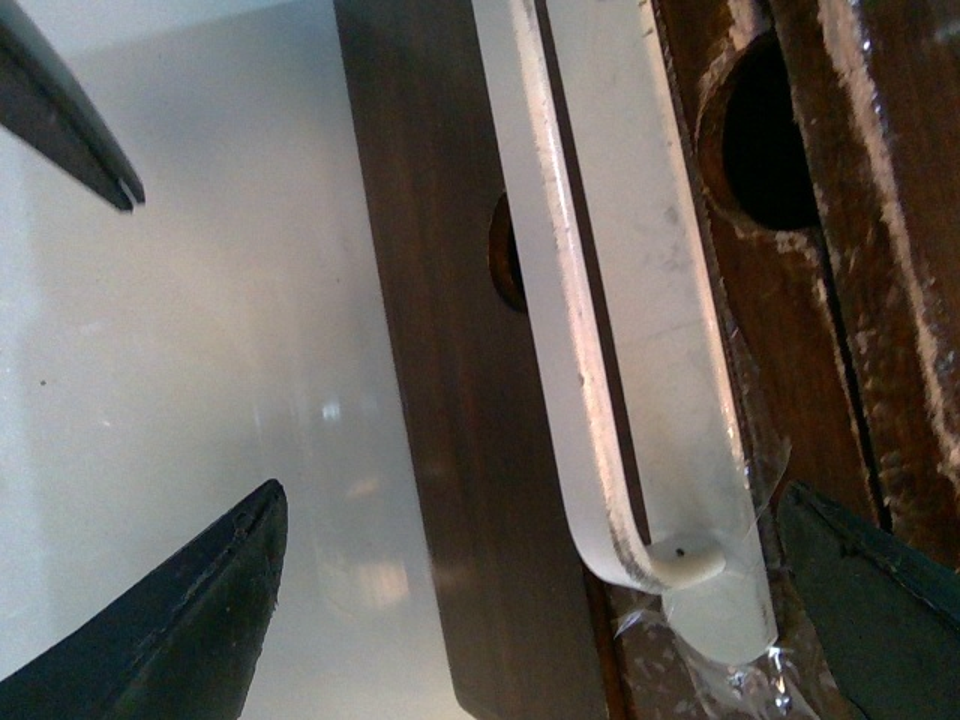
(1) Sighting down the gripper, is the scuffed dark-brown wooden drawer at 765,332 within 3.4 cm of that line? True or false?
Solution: false
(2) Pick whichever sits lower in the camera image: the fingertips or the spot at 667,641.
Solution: the spot at 667,641
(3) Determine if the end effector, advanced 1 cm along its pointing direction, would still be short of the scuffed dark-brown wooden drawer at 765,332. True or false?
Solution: true
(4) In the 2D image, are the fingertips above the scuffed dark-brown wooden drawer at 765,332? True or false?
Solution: false
